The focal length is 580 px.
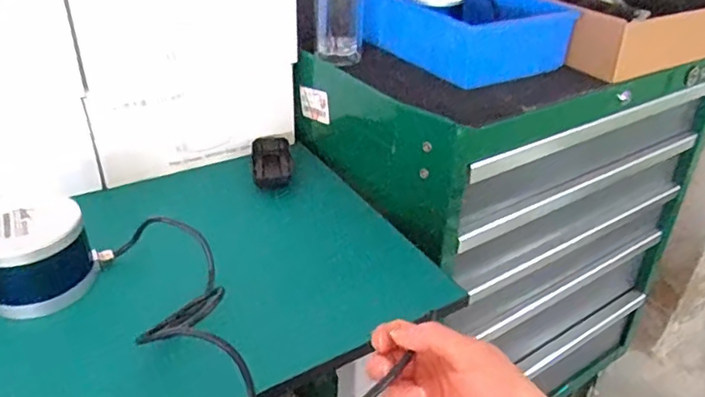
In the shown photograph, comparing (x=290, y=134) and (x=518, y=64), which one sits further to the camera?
(x=290, y=134)

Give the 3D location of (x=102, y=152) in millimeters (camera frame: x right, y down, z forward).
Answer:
(-310, -58, 734)

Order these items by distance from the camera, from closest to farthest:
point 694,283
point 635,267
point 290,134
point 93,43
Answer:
1. point 93,43
2. point 290,134
3. point 635,267
4. point 694,283

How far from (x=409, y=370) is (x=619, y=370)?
1276 mm

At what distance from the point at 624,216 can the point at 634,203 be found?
0.04 meters

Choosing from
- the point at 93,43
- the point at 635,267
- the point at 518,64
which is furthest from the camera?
the point at 635,267

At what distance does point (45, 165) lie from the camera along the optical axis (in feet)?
2.31

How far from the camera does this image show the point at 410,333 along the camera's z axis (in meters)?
0.41

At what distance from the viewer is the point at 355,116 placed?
29.98 inches

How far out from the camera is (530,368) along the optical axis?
145.0 centimetres

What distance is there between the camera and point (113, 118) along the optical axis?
720 millimetres

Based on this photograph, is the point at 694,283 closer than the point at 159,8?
No

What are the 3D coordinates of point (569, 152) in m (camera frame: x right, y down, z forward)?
(0.477, -0.101, 1.240)

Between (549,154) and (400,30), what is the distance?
60.5cm

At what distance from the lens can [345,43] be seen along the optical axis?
33.48 inches

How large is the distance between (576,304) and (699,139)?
0.48m

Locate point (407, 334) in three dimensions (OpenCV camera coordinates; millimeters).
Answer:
(39, 95, 407)

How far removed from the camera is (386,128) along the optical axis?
2.305ft

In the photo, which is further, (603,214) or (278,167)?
(603,214)

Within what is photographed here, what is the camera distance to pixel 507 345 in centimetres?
144.4

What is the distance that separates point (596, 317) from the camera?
4.322 ft

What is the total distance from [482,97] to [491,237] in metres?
0.72

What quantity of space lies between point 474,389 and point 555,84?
0.56 m
